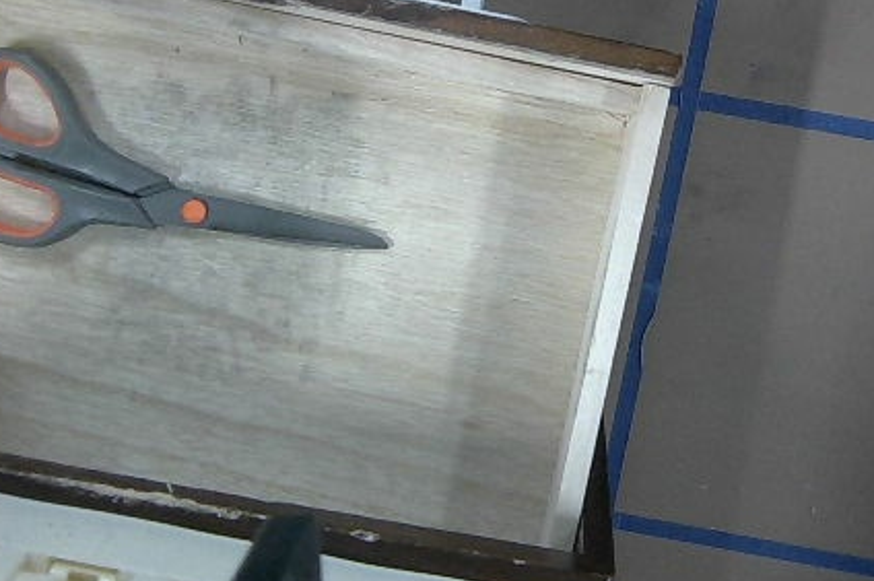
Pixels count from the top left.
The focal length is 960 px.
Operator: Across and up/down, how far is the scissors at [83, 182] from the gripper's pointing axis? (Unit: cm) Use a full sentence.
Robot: It's 20 centimetres to the left and 3 centimetres up in the gripper's frame.
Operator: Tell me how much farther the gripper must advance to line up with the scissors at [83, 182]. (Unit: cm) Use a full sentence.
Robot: For the fingertips to be even with the scissors at [83, 182], the arm must advance 24 centimetres.
